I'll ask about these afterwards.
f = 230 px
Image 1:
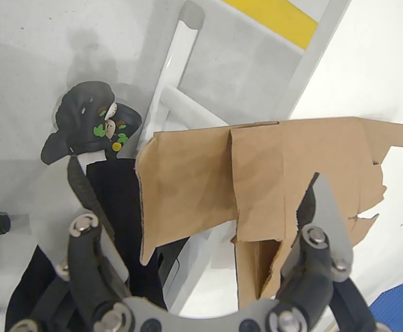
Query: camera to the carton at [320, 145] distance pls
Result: around 0.158 m
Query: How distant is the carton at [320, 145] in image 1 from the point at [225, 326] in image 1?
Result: around 0.138 m
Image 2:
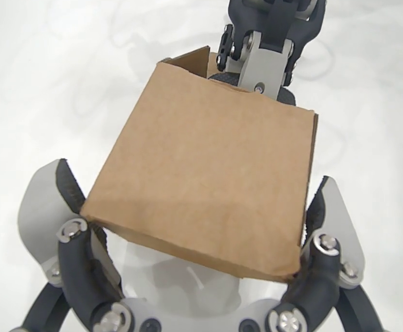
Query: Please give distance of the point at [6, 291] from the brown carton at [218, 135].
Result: around 0.160 m
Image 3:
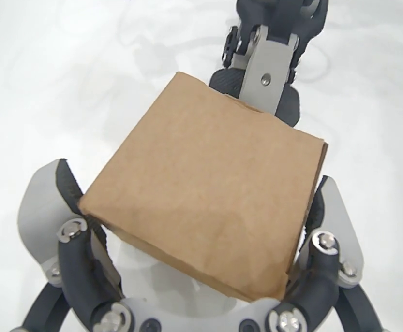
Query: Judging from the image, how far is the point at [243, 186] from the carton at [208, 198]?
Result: around 0.016 m
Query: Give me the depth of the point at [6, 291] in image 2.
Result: around 0.135 m
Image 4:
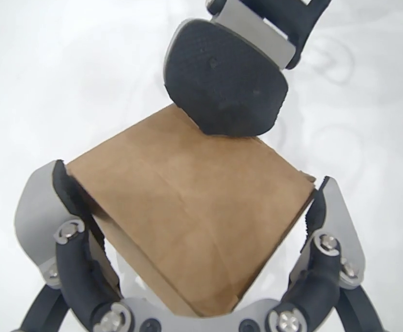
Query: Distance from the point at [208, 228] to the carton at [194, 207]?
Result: around 0.009 m
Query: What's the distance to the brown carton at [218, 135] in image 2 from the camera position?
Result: around 0.108 m
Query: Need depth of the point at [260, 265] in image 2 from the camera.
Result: around 0.087 m
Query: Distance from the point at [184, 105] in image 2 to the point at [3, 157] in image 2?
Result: around 0.157 m
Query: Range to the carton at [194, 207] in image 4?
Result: around 0.084 m
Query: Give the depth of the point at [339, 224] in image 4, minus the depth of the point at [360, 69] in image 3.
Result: -0.173 m
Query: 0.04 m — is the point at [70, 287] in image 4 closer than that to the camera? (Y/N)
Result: N
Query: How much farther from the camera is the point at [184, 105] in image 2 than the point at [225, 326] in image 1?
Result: 0.055 m
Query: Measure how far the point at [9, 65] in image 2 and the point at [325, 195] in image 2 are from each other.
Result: around 0.279 m
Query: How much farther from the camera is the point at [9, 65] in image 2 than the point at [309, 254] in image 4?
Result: 0.126 m
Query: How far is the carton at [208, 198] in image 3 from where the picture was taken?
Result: around 0.093 m
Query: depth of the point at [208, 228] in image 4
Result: around 0.083 m
